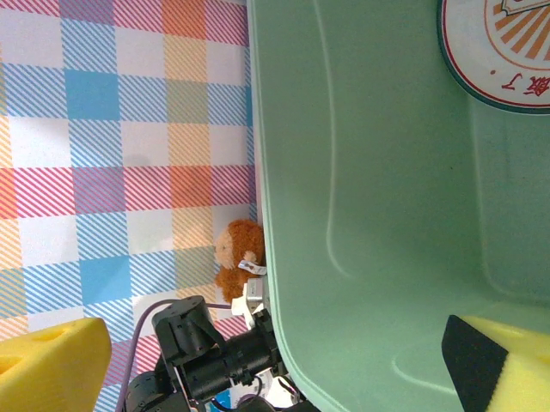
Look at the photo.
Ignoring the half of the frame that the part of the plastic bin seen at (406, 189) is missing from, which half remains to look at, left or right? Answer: right
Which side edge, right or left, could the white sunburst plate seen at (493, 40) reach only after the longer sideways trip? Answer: left
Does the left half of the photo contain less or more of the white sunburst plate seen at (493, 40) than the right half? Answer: less
